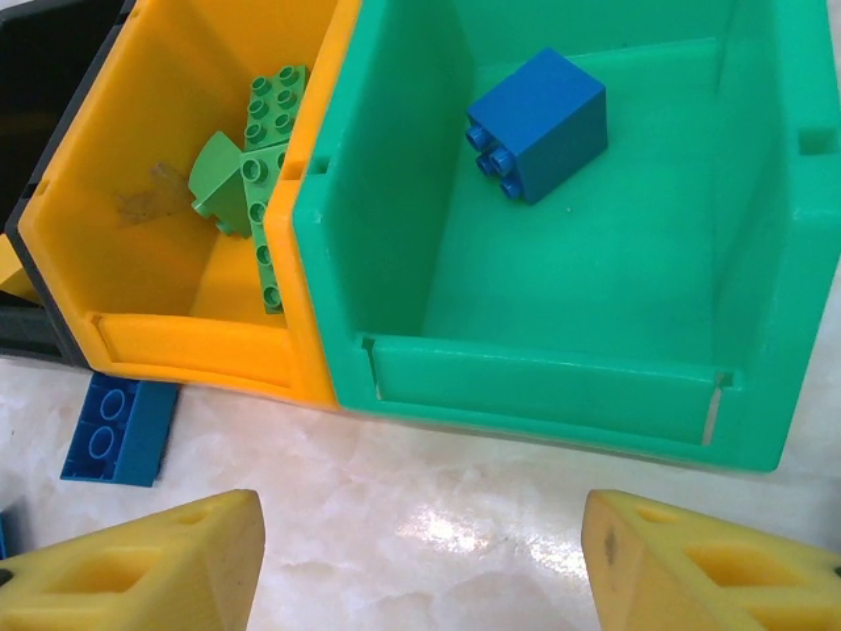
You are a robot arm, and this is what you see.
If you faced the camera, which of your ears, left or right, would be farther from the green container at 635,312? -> Right.
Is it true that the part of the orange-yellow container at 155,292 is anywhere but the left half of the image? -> No.
